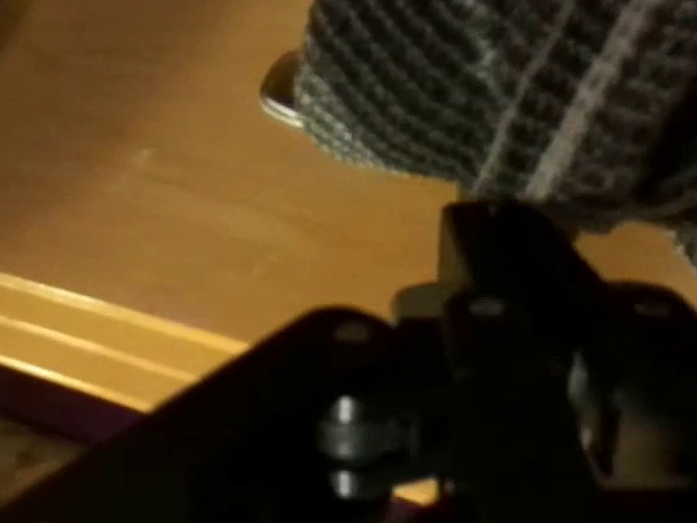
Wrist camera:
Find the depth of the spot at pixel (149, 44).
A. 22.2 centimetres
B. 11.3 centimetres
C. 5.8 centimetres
A. 22.2 centimetres
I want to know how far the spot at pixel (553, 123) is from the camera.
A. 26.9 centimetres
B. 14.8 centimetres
B. 14.8 centimetres
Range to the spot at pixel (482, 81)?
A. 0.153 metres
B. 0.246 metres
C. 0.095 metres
A. 0.153 metres
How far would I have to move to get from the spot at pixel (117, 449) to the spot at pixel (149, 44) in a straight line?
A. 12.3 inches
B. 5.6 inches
B. 5.6 inches
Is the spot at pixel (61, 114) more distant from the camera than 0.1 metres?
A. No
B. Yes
B. Yes
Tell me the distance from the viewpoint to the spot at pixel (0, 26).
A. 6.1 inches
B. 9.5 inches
B. 9.5 inches
